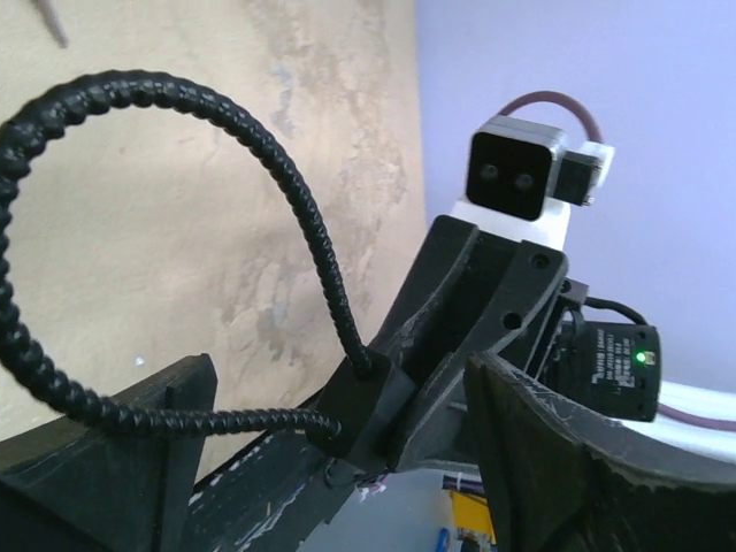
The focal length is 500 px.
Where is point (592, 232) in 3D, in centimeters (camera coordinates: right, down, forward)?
(31.1, -6.0, 68.2)

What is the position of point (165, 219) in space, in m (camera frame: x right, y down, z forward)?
(-0.126, -0.035, 0.305)

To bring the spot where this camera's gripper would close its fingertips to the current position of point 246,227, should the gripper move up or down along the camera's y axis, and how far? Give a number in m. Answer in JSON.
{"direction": "up", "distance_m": 0.063}

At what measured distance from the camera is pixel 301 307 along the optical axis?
17.55 inches

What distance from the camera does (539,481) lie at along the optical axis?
8.7 cm

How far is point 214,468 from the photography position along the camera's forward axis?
0.345m

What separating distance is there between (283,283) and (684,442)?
0.321 metres

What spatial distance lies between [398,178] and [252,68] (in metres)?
0.301

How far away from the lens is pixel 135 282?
28.6 centimetres

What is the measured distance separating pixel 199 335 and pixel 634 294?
1.933ft

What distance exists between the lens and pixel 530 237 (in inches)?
9.67

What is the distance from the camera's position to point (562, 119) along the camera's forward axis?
0.665 metres

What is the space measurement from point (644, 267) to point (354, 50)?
469 millimetres

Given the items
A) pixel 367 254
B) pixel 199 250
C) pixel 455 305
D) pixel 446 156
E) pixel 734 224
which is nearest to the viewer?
pixel 455 305

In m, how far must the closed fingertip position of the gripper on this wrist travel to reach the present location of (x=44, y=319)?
0.175

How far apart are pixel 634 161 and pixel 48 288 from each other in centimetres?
66.3

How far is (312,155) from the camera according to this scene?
0.459 metres

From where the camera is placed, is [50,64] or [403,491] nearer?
[50,64]

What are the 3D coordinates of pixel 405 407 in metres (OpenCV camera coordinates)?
(0.012, 0.043, 0.161)

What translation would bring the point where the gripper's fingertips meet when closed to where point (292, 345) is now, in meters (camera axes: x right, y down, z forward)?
(-0.058, 0.035, 0.286)

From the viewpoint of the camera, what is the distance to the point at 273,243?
0.406 metres

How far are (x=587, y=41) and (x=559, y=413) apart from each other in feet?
2.232

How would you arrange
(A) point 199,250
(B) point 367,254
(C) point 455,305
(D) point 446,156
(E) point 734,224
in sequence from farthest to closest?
(D) point 446,156 > (E) point 734,224 > (B) point 367,254 > (A) point 199,250 > (C) point 455,305

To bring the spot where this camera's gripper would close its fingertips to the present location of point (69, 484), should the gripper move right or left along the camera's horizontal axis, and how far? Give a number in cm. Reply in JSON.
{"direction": "left", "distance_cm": 3.7}

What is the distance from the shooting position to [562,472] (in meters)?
0.077

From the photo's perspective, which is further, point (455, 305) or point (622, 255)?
point (622, 255)

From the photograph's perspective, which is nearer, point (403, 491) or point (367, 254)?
point (367, 254)
